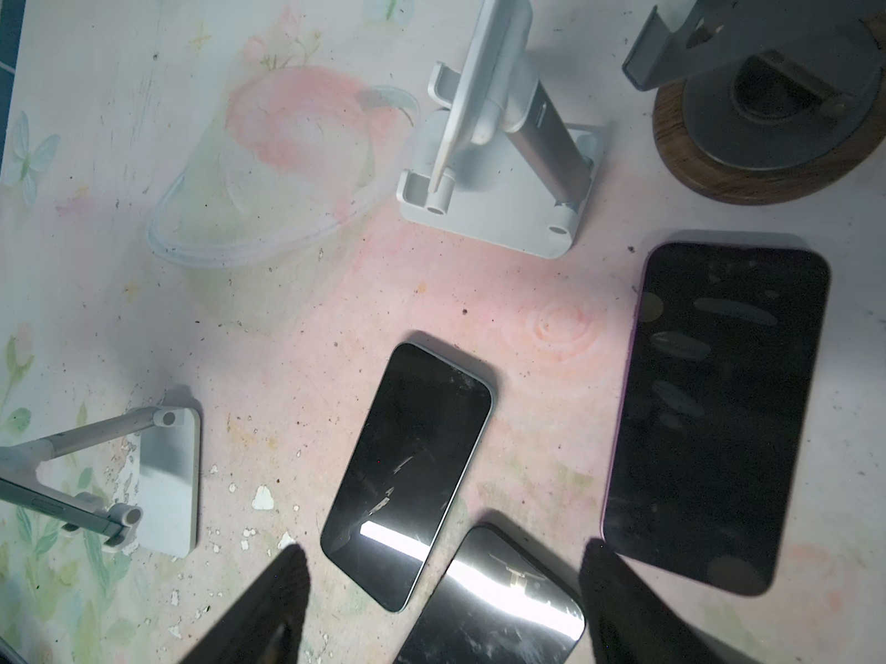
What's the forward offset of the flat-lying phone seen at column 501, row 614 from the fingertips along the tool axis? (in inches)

2.3 inches

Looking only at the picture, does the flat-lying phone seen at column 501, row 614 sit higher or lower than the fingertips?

lower

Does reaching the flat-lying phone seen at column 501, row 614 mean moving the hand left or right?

right

